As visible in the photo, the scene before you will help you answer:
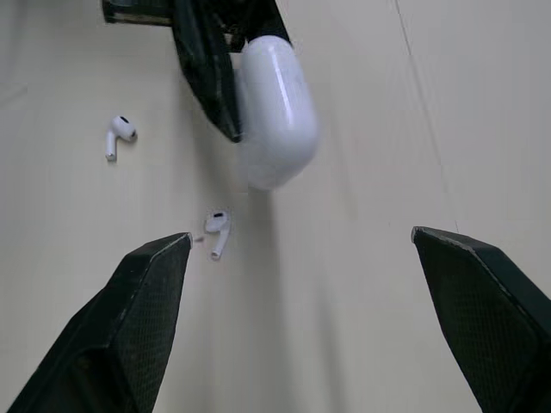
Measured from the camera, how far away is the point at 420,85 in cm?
37.0

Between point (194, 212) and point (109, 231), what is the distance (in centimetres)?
5.3

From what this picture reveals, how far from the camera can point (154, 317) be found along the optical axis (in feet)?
0.24

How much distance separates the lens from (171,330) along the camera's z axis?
0.09 m

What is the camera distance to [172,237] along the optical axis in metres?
0.10

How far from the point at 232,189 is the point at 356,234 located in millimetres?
105

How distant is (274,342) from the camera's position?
21.9 centimetres

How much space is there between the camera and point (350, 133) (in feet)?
1.00

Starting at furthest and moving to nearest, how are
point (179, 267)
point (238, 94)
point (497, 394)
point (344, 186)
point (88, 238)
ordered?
point (344, 186) > point (88, 238) > point (238, 94) > point (179, 267) > point (497, 394)

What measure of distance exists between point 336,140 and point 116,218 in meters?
0.19

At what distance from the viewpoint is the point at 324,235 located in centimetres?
25.9

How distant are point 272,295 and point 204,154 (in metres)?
0.11

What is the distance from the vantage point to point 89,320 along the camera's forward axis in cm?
6.0

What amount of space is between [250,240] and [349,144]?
0.13m

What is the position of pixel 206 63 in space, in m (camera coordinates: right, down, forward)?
(-0.027, -0.053, 0.123)

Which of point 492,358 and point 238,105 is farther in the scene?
point 238,105

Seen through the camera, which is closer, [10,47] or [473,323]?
[473,323]

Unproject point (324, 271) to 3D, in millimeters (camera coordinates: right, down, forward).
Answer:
(34, 47, 249)

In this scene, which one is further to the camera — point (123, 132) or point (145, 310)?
point (123, 132)

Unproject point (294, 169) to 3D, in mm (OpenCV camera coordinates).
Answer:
(6, -14, 123)

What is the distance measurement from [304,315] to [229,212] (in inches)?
3.50

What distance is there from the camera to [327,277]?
0.25 metres

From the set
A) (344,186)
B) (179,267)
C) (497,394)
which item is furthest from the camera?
(344,186)
